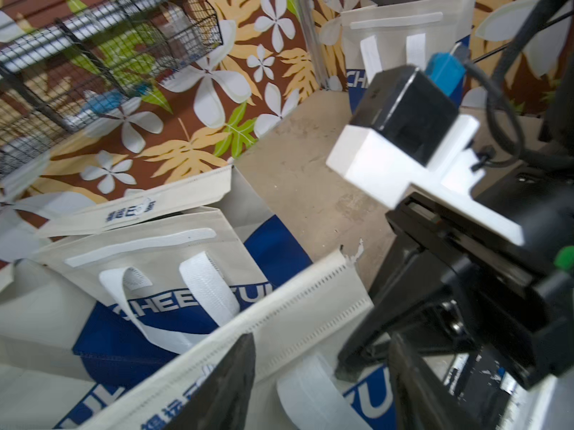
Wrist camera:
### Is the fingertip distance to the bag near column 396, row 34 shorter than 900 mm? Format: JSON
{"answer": true}

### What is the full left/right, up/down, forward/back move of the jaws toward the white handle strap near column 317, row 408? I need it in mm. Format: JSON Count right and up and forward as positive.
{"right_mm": -3, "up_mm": -58, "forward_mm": 8}

